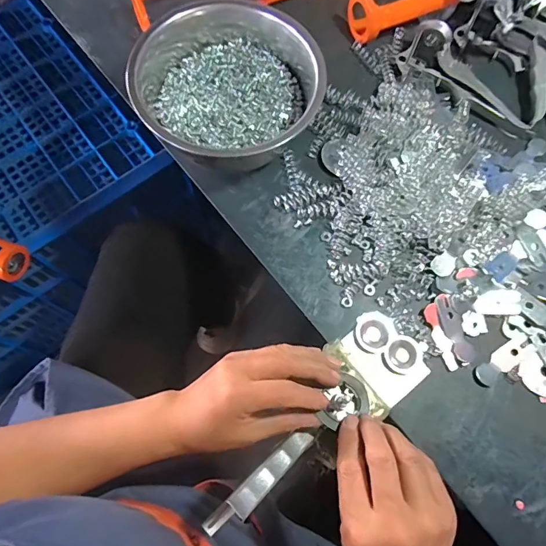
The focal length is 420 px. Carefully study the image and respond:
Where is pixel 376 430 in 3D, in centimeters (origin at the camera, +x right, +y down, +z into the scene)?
(7.6, 11.6, 31.2)

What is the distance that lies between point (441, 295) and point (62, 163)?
0.602 metres

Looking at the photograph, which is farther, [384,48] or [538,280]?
[384,48]

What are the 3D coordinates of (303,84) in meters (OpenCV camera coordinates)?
(0.032, -0.200, 0.455)

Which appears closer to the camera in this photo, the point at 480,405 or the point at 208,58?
the point at 480,405

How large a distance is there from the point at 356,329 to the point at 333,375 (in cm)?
7.2

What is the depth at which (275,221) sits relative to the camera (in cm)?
44.1

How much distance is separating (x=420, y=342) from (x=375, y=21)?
0.365 meters

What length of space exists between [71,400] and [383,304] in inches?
13.21

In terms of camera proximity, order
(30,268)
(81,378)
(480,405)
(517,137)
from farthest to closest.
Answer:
(30,268) > (517,137) > (81,378) > (480,405)

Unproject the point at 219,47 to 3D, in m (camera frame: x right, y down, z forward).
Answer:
(-0.059, -0.248, 0.471)

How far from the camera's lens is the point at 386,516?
27.6cm

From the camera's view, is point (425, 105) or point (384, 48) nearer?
point (425, 105)

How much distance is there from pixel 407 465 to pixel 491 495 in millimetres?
133

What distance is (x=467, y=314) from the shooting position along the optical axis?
0.412m

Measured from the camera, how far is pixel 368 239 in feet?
1.421

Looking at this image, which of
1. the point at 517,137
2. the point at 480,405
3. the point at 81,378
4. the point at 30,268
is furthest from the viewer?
the point at 30,268

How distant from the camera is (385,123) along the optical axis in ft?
1.531

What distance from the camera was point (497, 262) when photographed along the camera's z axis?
419 mm

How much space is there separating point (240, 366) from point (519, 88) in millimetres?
478

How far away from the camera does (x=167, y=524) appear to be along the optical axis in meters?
0.312

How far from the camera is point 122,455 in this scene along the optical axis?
12.91 inches

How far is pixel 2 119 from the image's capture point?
705 millimetres
